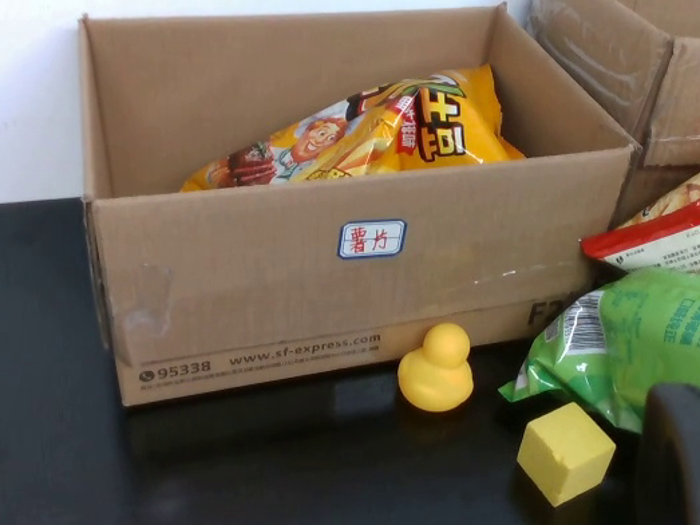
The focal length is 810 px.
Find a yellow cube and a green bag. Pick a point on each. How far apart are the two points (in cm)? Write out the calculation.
Yellow cube: at (564, 450), depth ≈ 45.5 cm
Green bag: at (689, 339), depth ≈ 43.0 cm
Offset in the image plane ≈ 9.0 cm
Depth offset = 45.5 - 43.0 = 2.5 cm
Straight-line distance = sqrt(offset in the image plane^2 + depth offset^2) = sqrt(9.0^2 + 2.5^2) = 9.3 cm
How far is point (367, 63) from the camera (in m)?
0.631
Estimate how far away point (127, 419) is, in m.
0.476
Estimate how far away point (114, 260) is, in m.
0.410
